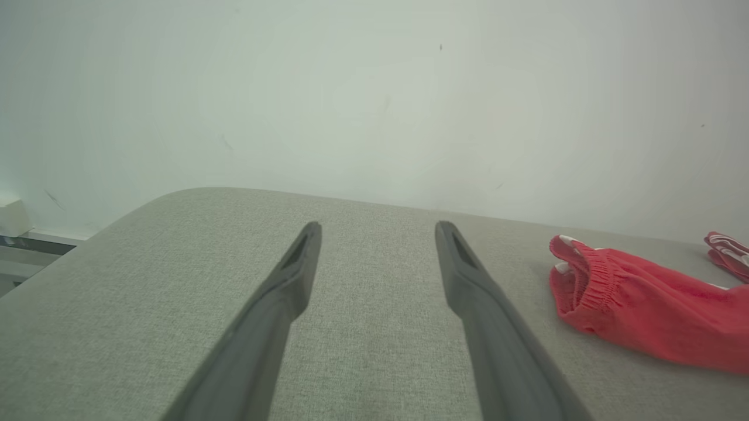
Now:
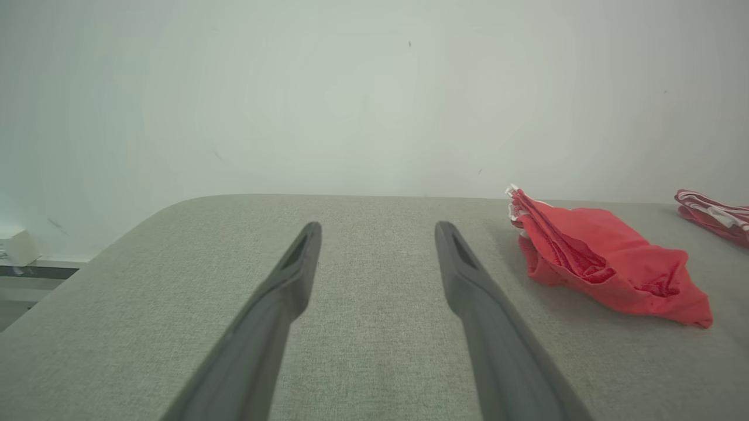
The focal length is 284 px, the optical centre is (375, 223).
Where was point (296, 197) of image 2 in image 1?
[304, 199]
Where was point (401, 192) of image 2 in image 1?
[414, 201]
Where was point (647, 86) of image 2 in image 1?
[684, 117]
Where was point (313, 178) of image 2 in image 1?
[323, 177]
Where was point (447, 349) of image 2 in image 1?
[466, 405]
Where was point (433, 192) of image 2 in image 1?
[447, 204]
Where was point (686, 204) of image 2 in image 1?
[717, 249]
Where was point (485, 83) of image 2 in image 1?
[516, 97]
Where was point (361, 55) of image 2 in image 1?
[388, 53]
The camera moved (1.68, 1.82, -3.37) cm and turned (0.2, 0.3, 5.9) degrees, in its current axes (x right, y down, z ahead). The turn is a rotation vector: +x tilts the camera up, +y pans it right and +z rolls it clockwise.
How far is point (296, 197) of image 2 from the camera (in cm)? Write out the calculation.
Same point in image 1: (304, 199)
Lens distortion: small
Corrected for the turn = (304, 199) rotated by (-0.2, -0.3, -5.9) degrees = (300, 207)
Shift in y = 207 - 197 = 10 px
Pixels from centre = 207 - 223 = -16 px
Depth = (focal length * move down - pixels from centre * move ahead) / shift = (284 * 1.82 - (-16) * (-3.37)) / 10 = (516.88 - 53.92) / 10 = 462.96 / 10 = 46.3 cm
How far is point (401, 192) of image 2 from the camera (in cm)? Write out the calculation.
Same point in image 1: (414, 201)
Lens distortion: small
Corrected for the turn = (414, 201) rotated by (-0.2, -0.3, -5.9) degrees = (410, 198)
Shift in x = 410 - 401 = 9 px, too small to triangulate
Depth by eye: about 67.2 cm
